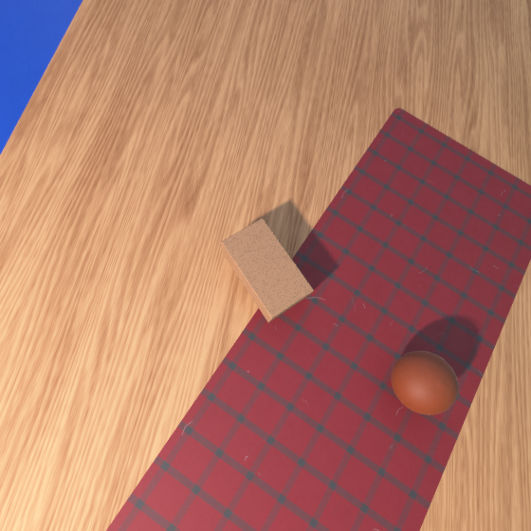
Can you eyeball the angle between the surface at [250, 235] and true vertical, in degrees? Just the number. 90
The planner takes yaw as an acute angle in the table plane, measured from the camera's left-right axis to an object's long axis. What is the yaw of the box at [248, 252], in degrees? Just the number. 56
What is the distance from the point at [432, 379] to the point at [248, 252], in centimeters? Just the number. 19.9
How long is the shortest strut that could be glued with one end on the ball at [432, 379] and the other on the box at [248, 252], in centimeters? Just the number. 10.4
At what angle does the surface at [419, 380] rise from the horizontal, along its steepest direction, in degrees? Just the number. 37
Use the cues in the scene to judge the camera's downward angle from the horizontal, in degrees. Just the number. 73
